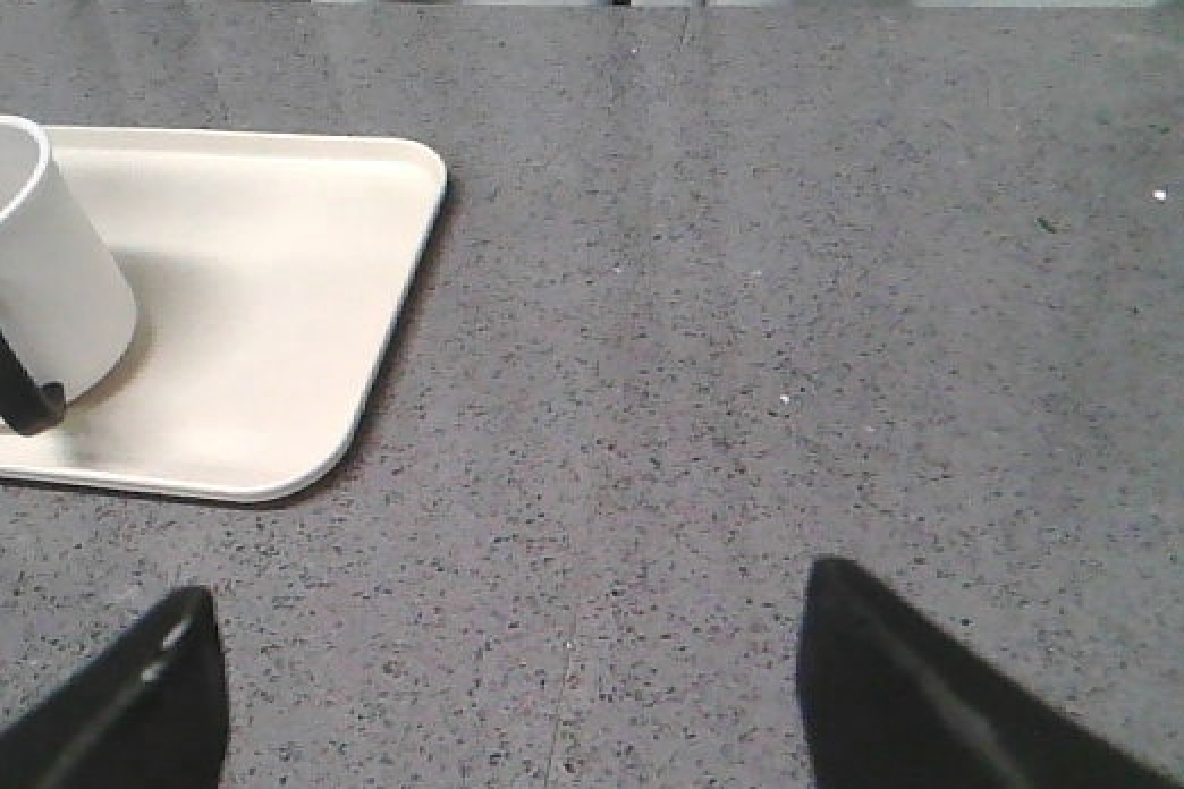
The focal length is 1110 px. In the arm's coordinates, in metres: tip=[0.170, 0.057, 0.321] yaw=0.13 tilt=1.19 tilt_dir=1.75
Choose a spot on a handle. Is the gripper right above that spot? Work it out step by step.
Handle: pixel (32, 406)
Going straight down, the gripper lands: below the picture
Gap right in the picture: about -0.183 m
Gap up in the picture: about 0.203 m
Picture right, in the arm's axes = (cos(yaw), sin(yaw)) = (cos(0.13), sin(0.13)) = (0.992, 0.130)
Picture up, in the arm's axes = (-sin(yaw), cos(yaw)) = (-0.130, 0.992)
Move = gap right * picture right + gap up * picture up = -0.183 * (0.992, 0.130) + 0.203 * (-0.130, 0.992) = (-0.208, 0.178) m
Target = tip + move = (0.170, 0.057) + (-0.208, 0.178) = (-0.038, 0.235) m
Length of the move = sqrt((-0.208)^2 + 0.178^2) = 0.274 m
Lined up (within 0.02 m)? 0.274 >= 0.02, so no
